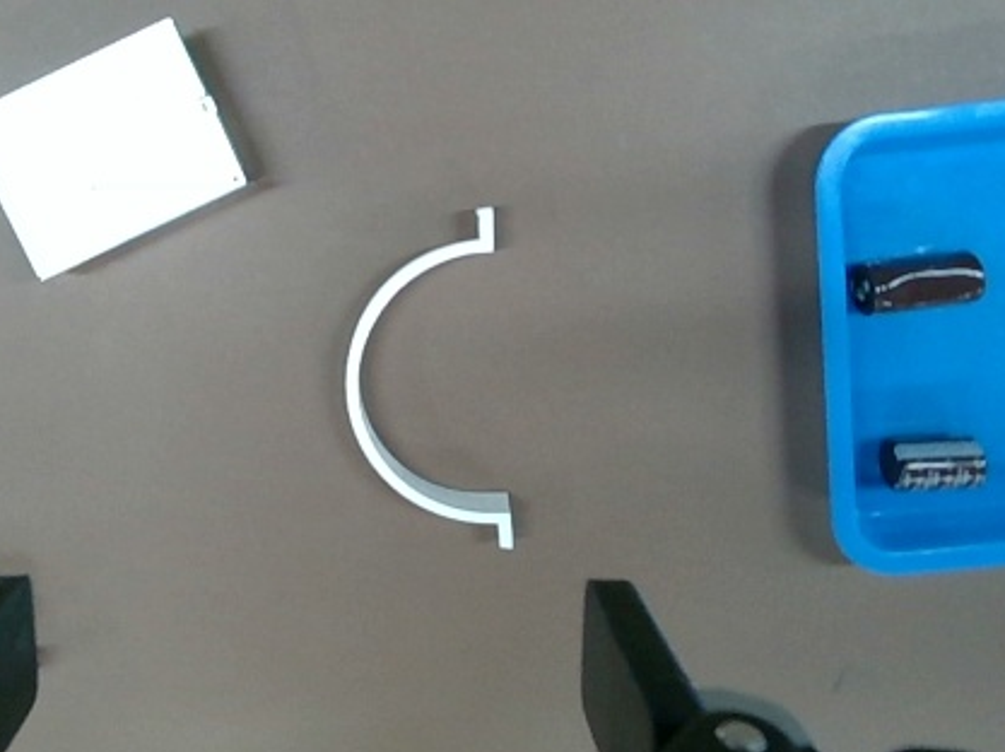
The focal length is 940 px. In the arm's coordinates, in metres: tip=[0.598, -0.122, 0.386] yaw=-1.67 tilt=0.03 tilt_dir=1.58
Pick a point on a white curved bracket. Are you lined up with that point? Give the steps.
White curved bracket: pixel (357, 377)
Going straight down, the gripper lands at: (368, 328)
Error right in the image ≈ -0.007 m
Error up in the image ≈ -0.028 m
Image right, in the arm's axes = (cos(yaw), sin(yaw)) = (cos(-1.67), sin(-1.67)) = (-0.099, -0.995)
Image up, in the arm's axes = (-sin(yaw), cos(yaw)) = (0.995, -0.099)
Move = error right × image right + error up × image up = -0.007 × (-0.099, -0.995) + (-0.028) × (0.995, -0.099) = (-0.027, 0.010) m
Target = tip + move = (0.598, -0.122) + (-0.027, 0.010) = (0.571, -0.112) m
Length of the move = √((-0.027)² + 0.010²) = 0.029 m
Lined up (within 0.02 m)? 0.029 ≥ 0.02, so no
